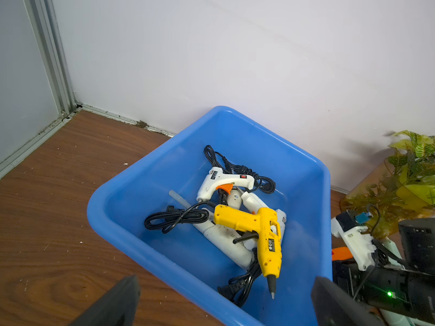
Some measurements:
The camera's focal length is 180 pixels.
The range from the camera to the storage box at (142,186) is 267mm.
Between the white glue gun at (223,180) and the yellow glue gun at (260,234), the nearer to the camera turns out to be the yellow glue gun.
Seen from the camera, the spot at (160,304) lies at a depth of 258mm.
